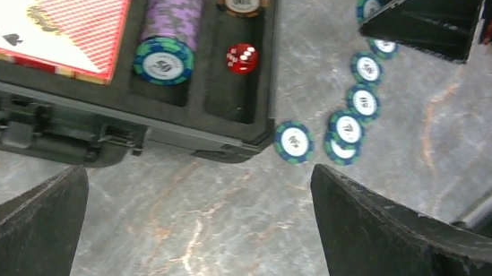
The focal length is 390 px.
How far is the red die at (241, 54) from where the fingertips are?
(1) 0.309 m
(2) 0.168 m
2
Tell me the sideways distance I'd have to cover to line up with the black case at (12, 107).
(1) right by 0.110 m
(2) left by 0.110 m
2
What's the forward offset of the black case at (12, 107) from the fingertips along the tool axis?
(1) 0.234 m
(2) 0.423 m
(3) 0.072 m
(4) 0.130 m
3
